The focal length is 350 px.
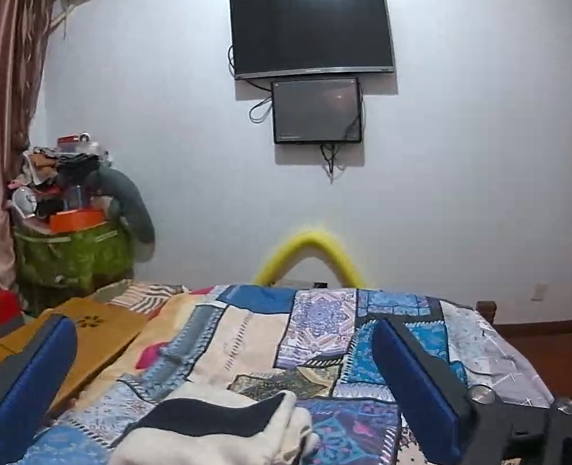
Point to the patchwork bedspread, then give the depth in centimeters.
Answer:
(352,449), 40.8 centimeters

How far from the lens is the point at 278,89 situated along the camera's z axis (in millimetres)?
1478

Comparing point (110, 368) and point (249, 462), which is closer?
point (249, 462)

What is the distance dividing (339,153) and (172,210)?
3.001ft

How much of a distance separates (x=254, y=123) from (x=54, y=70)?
144.9 cm

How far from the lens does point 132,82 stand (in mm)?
1674

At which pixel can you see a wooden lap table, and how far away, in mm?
(96, 341), 793 mm

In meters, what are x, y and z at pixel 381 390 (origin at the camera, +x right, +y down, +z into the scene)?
(0.174, 0.267, 0.547)

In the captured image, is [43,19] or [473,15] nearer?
[473,15]

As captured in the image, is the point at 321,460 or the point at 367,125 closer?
the point at 321,460

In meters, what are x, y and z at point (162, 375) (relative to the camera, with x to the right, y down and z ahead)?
(-0.246, 0.302, 0.657)

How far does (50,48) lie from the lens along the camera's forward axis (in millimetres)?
1719

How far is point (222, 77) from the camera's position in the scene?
1.58 meters

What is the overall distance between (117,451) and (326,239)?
55.61 inches

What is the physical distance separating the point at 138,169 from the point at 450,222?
163.5cm

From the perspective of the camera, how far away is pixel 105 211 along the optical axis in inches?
63.77

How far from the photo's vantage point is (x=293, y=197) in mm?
1660

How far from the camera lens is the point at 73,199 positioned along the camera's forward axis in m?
1.49

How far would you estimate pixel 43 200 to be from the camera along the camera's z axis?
4.991 ft
